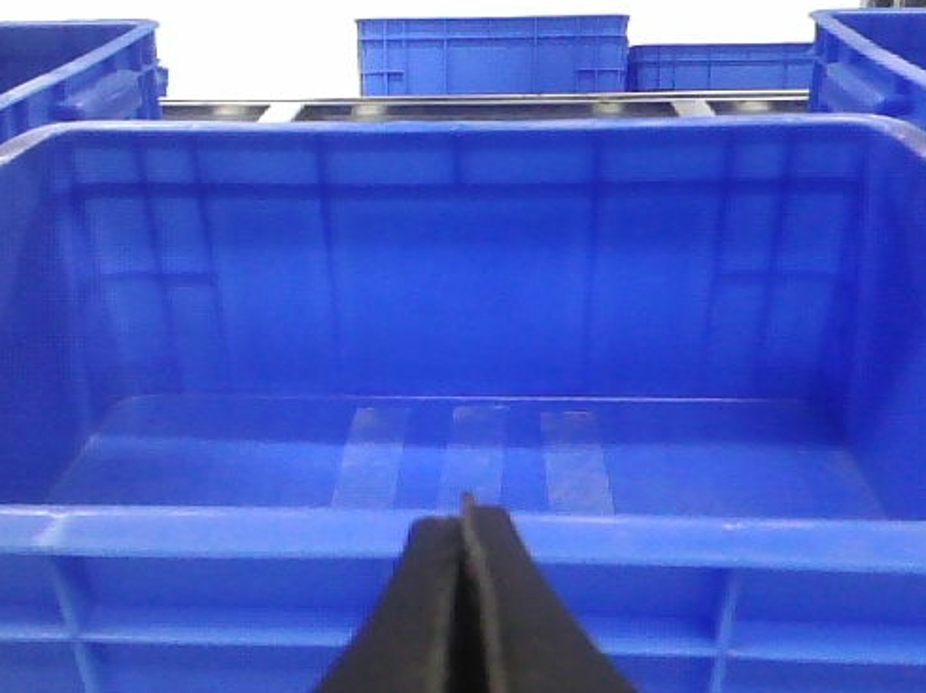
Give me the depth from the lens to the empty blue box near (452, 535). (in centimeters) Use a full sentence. In camera coordinates, the empty blue box near (452, 535) has a depth of 10.4 cm.
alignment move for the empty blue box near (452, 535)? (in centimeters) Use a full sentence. Before approaching the empty blue box near (452, 535), the arm must first move 0.2 cm to the left and 1.2 cm up.
